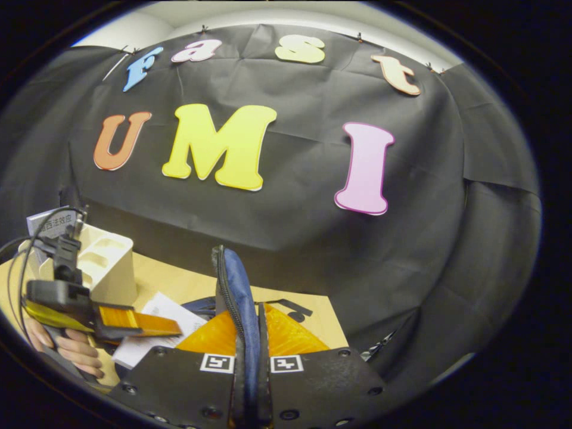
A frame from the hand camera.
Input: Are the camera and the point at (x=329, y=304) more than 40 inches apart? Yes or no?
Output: No
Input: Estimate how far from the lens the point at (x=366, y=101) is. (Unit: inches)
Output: Roughly 20.5 inches from the viewpoint.
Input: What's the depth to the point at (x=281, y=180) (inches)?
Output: Estimated at 22.2 inches.
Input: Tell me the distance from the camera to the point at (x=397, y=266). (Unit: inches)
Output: Looks like 22.8 inches.
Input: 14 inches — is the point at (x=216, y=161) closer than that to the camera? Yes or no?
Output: No
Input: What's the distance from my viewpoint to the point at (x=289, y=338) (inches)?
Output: 3.3 inches from the camera.
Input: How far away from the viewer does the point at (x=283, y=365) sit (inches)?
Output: It's roughly 2.2 inches from the lens.
